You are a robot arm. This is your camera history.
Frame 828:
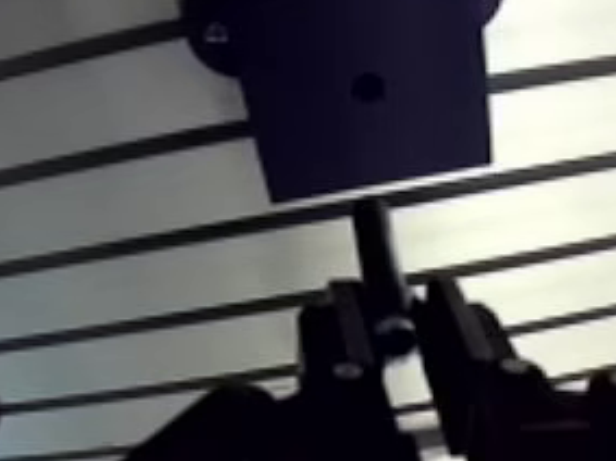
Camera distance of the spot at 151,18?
12 inches or so.
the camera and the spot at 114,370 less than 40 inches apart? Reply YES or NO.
YES
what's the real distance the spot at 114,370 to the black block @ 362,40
That's roughly 10 inches.
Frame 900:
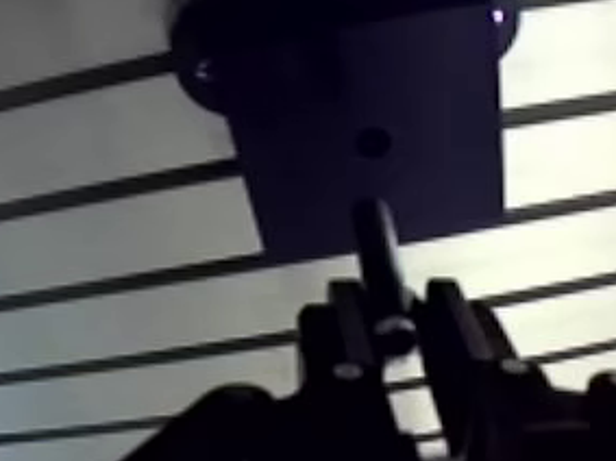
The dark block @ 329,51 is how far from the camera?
I'd estimate 8 inches.
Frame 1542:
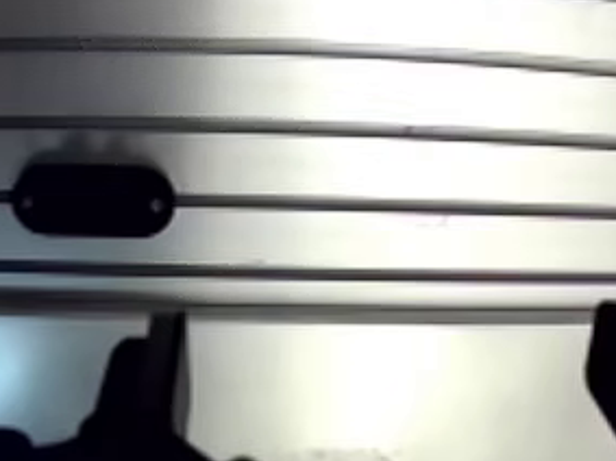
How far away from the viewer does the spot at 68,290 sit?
It's roughly 21 inches from the lens.
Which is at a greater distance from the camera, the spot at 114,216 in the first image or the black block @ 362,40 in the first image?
The spot at 114,216 in the first image is farther.
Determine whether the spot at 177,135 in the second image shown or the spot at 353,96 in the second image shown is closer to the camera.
It's the spot at 353,96 in the second image shown.
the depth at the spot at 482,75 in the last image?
Its depth is about 20 inches.
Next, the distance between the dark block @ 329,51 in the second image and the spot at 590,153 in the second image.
About 6 inches apart.
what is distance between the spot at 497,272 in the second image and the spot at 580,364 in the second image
That's roughly 4 inches.
